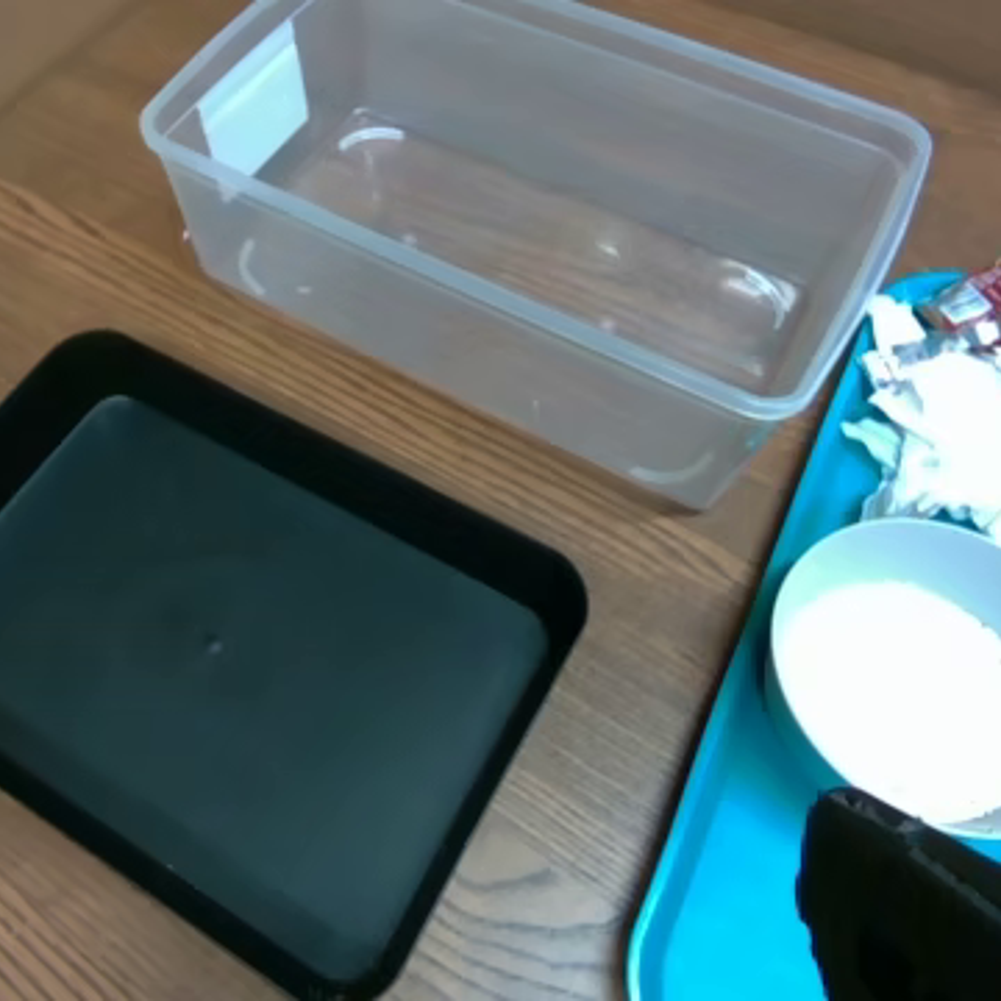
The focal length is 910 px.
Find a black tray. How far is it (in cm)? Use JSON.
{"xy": [226, 640], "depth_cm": 39.0}
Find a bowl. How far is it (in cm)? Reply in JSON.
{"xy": [902, 551], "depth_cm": 36.2}
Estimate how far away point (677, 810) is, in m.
0.351
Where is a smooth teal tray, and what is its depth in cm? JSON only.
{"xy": [721, 946], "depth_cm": 32.5}
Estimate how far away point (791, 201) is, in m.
0.440
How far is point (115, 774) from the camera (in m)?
0.365
